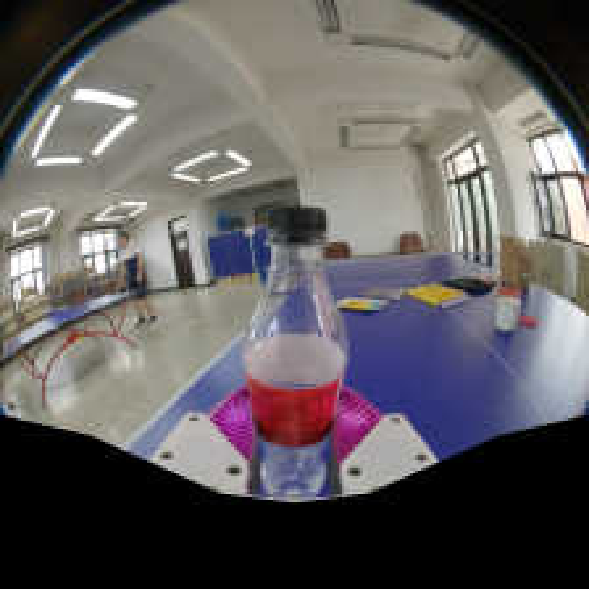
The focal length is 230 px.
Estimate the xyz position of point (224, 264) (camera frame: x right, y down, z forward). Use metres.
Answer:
(-2.235, -0.941, 7.079)

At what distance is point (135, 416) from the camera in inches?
55.77

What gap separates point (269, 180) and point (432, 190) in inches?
193.61

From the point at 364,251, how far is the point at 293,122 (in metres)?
4.021

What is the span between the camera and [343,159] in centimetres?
570.2

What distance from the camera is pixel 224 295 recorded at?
18.841 feet

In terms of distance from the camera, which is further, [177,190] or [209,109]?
[177,190]

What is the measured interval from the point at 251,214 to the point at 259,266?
3.260m

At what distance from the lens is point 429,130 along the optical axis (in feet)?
12.535

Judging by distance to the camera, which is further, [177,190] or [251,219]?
[251,219]

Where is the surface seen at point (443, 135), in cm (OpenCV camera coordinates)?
(358.9, -383.4, 357.4)

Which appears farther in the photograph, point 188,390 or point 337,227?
point 337,227

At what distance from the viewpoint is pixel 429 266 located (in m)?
1.560

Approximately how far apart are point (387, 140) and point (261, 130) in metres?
3.405

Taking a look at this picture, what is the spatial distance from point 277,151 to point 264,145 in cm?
55.4

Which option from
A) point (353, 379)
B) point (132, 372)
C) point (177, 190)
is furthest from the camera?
point (177, 190)

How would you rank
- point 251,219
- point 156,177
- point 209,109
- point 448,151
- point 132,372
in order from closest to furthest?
point 132,372, point 209,109, point 448,151, point 156,177, point 251,219

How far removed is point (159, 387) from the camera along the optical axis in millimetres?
1900

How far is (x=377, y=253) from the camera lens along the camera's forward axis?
6.298 meters

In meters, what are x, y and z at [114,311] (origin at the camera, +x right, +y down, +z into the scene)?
(-5.645, 0.560, 5.493)

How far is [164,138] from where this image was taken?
2632mm

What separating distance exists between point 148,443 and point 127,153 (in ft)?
15.896

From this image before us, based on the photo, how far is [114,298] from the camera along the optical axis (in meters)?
2.682
